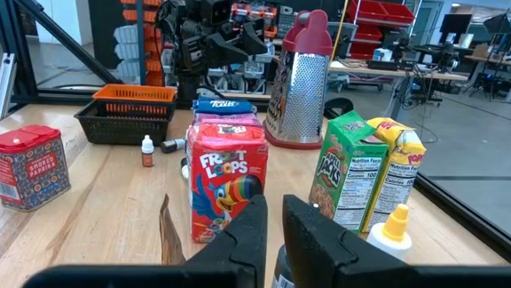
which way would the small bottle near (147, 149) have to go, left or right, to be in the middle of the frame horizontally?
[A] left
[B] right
B
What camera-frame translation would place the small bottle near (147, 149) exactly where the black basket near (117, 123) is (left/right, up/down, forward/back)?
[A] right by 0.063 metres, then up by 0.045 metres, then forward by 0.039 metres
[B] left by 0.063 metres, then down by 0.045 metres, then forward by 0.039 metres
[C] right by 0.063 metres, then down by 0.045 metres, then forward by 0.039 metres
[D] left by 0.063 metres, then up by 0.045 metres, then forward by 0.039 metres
D
